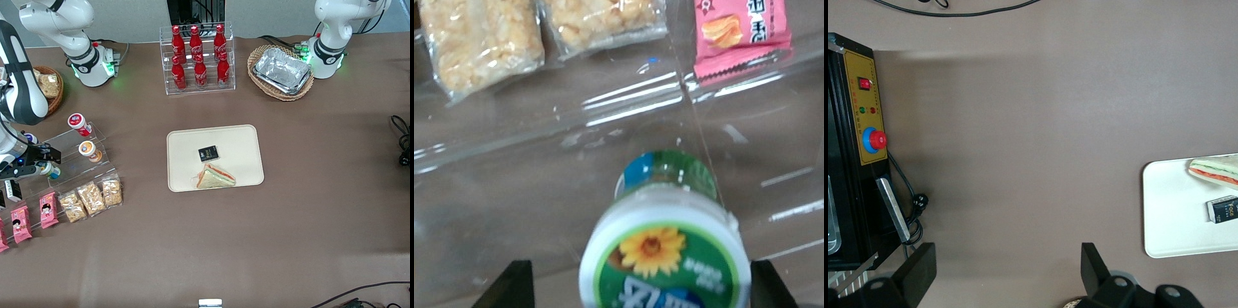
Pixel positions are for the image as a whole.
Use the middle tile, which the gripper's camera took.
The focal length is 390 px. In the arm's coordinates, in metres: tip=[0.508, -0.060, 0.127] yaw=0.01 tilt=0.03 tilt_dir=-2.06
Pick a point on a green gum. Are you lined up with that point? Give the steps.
Green gum: pixel (666, 269)
Going straight down, the gripper lands at: (644, 264)
Offset right in the image ≈ 0.010 m
Offset up in the image ≈ 0.016 m
Image right, in the arm's axes = (cos(yaw), sin(yaw)) = (cos(0.01), sin(0.01)) = (1.000, 0.010)
Image up, in the arm's axes = (-sin(yaw), cos(yaw)) = (-0.010, 1.000)
Move = offset right × image right + offset up × image up = 0.010 × (1.000, 0.010) + 0.016 × (-0.010, 1.000) = (0.010, 0.016) m
Target = tip + move = (0.508, -0.060) + (0.010, 0.016) = (0.518, -0.044) m
Length of the move = √(0.010² + 0.016²) = 0.019 m
Lined up (within 0.02 m)? 0.019 < 0.02, so yes
